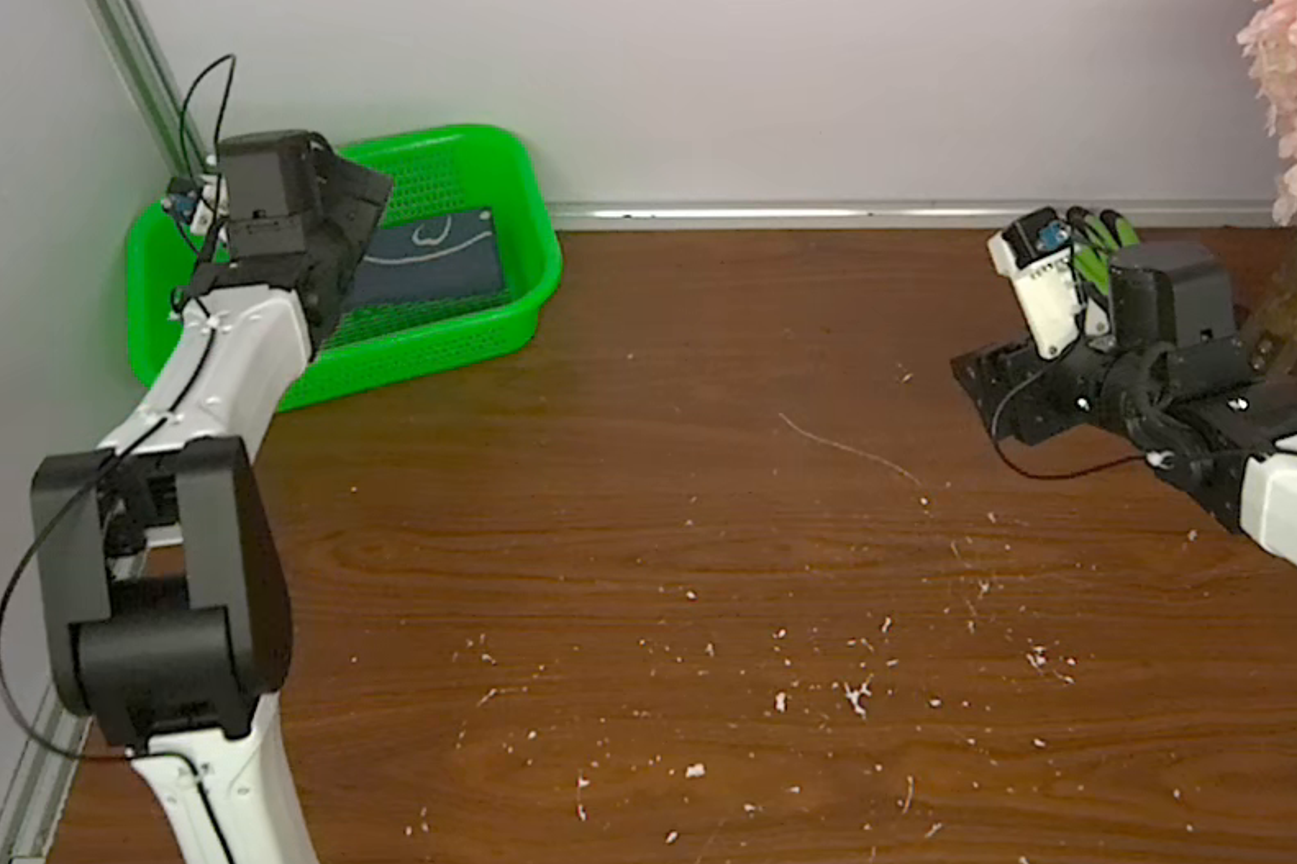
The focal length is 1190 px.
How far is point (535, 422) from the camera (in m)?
1.10
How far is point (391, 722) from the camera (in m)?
0.91
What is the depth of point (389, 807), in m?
0.86
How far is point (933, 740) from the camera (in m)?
0.89
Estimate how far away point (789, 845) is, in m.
0.84
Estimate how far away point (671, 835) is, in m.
0.84
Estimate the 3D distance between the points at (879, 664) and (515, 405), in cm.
41.1
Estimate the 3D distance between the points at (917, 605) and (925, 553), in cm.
5.4
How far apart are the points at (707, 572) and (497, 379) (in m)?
0.28
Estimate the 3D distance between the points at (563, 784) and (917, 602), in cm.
30.8
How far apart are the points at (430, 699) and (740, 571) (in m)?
0.26
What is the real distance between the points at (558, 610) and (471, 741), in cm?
12.1
